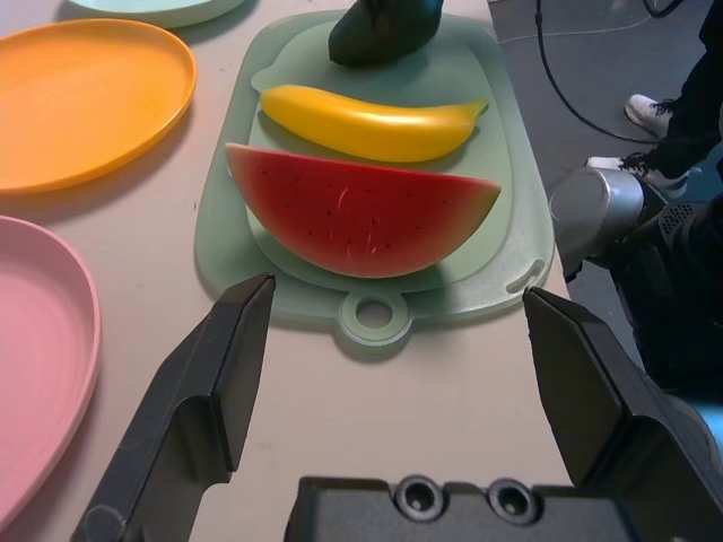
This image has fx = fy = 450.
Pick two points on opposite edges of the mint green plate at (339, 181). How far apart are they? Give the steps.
Actual size ≈ 21.5 cm
Edges: (208, 176), (542, 189)
Size in pixels = √((542 − 208)² + (189 − 176)²) = 334 px
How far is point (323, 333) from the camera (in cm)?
22.2
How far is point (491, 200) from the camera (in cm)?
18.7
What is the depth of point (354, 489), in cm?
6.1
